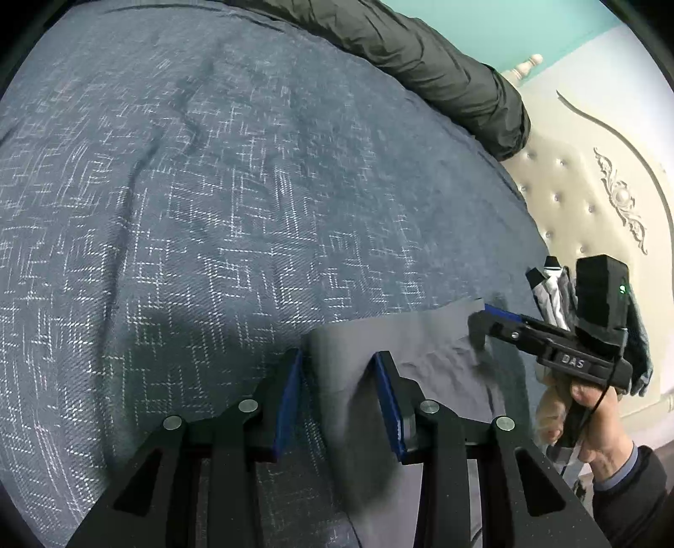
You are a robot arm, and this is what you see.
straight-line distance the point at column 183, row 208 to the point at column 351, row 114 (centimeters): 25
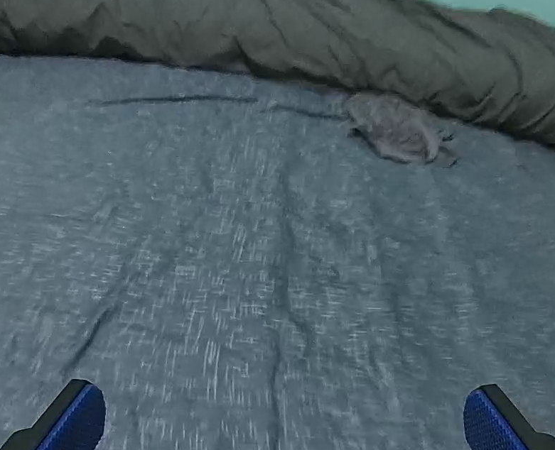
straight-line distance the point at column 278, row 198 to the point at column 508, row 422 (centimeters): 43
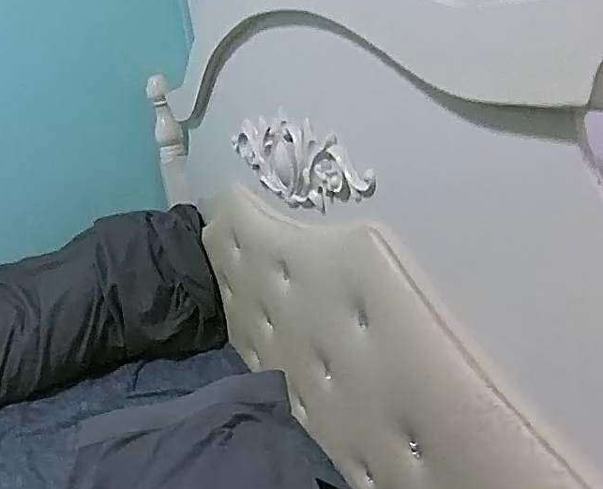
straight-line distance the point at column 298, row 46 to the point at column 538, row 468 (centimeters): 47
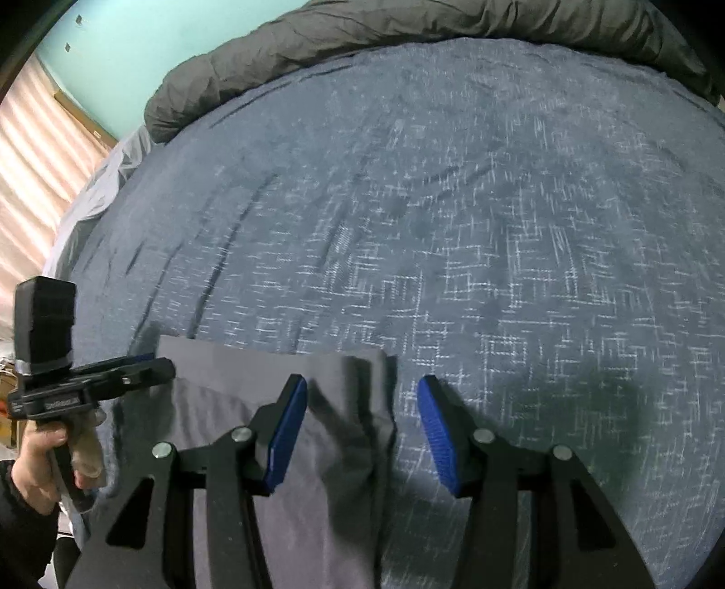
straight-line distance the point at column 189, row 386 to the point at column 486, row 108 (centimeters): 37
